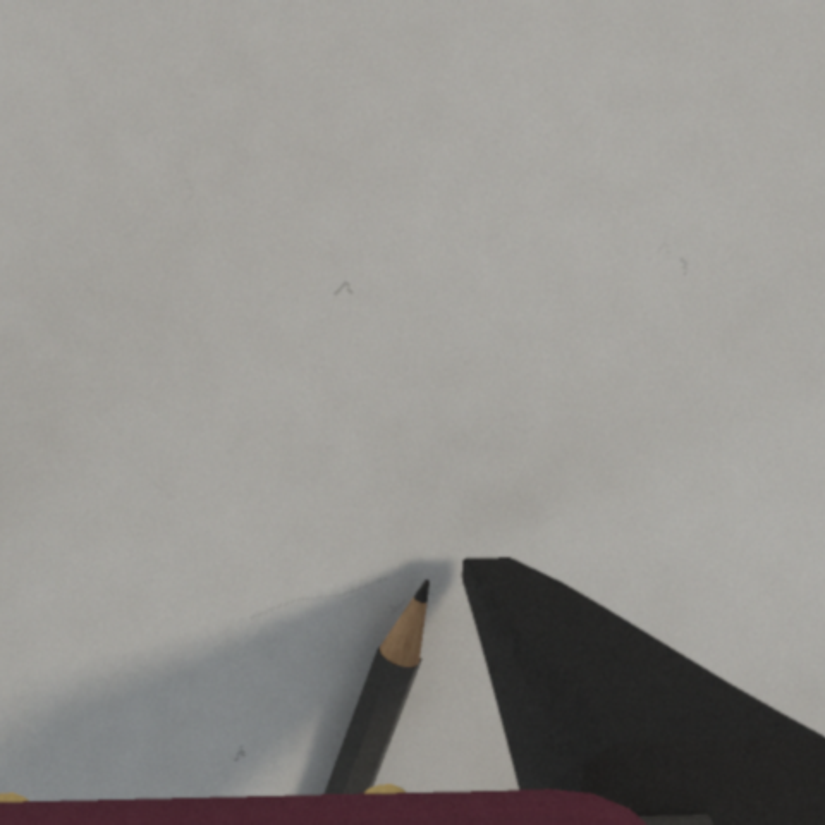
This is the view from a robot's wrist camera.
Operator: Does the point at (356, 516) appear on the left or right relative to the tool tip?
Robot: Right.
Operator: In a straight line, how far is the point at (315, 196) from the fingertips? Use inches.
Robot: 2.2 in.
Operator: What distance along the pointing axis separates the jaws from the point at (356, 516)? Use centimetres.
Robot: 0.6 cm.
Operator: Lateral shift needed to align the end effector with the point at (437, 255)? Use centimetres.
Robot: Right: 3.1 cm.
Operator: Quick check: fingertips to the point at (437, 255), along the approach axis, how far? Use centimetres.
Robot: 0.6 cm.
